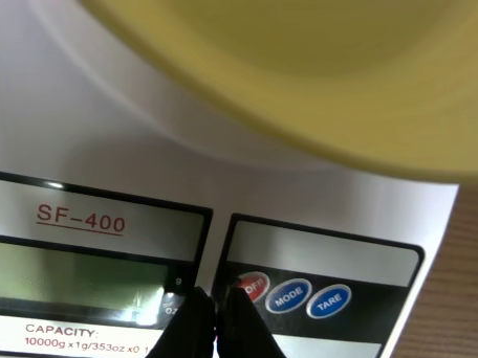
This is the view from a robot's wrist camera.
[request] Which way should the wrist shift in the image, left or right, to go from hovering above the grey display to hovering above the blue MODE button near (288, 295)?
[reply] right
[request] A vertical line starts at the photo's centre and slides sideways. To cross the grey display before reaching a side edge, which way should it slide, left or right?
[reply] left
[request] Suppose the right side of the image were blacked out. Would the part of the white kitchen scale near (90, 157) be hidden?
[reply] no
